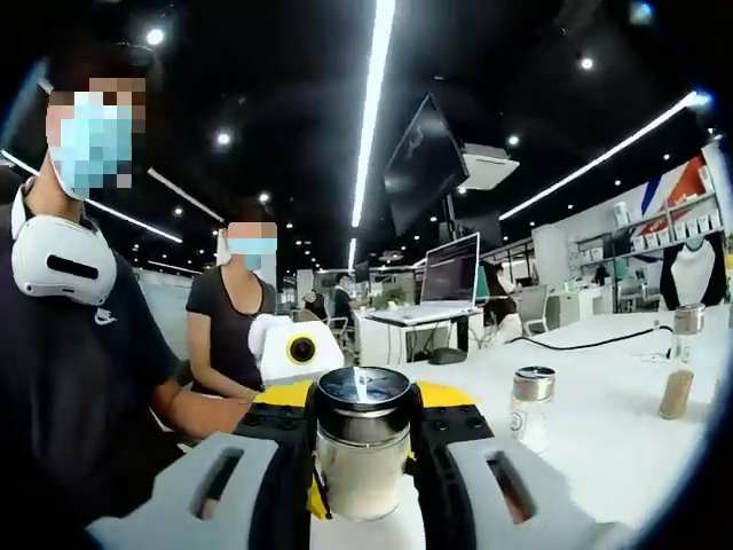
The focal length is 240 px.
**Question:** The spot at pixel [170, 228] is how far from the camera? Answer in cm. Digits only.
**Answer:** 469.1

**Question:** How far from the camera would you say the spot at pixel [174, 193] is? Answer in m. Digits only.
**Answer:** 3.445

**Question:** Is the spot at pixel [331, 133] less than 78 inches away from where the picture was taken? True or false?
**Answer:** false

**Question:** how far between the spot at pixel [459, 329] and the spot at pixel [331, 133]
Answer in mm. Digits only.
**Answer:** 2912

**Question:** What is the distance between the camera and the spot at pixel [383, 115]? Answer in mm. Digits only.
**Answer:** 2472

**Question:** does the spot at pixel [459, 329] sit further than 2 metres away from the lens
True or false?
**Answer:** false

